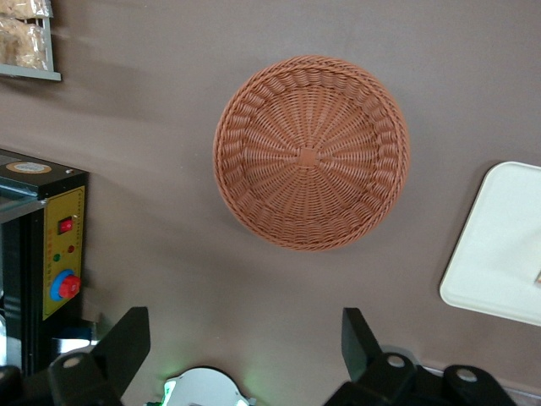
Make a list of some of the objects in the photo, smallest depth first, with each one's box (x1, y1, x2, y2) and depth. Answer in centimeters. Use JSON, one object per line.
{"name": "black and yellow machine", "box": [0, 150, 88, 376], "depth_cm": 49.4}
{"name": "clear plastic bread bag", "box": [0, 17, 47, 70], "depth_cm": 50.5}
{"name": "round brown wicker basket", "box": [214, 56, 409, 250], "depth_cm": 53.2}
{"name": "white plastic tray", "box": [440, 162, 541, 326], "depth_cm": 56.1}

